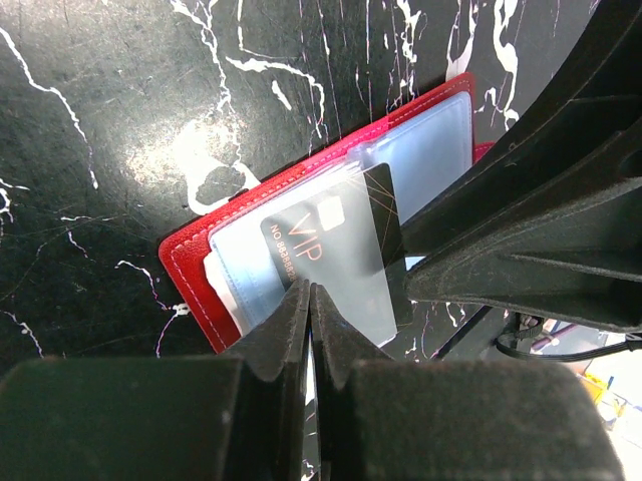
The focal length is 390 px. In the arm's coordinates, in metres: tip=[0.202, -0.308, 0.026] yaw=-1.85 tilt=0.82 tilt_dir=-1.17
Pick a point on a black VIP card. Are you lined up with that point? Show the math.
Black VIP card: pixel (331, 235)
Spot straight below the gripper: (288, 279)
Offset right in the image ≈ 0.012 m
Offset up in the image ≈ 0.019 m
Image right, in the arm's axes = (cos(yaw), sin(yaw)) = (cos(-1.85), sin(-1.85)) = (-0.276, -0.961)
Image up, in the arm's axes = (-sin(yaw), cos(yaw)) = (0.961, -0.276)
Move = offset right × image right + offset up × image up = 0.012 × (-0.276, -0.961) + 0.019 × (0.961, -0.276) = (0.015, -0.017) m
Goal = tip + move = (0.202, -0.308) + (0.015, -0.017) = (0.217, -0.325) m
Distance to move = √(0.015² + (-0.017)²) = 0.023 m
Lined up (within 0.02 m)? 0.023 ≥ 0.02, so no
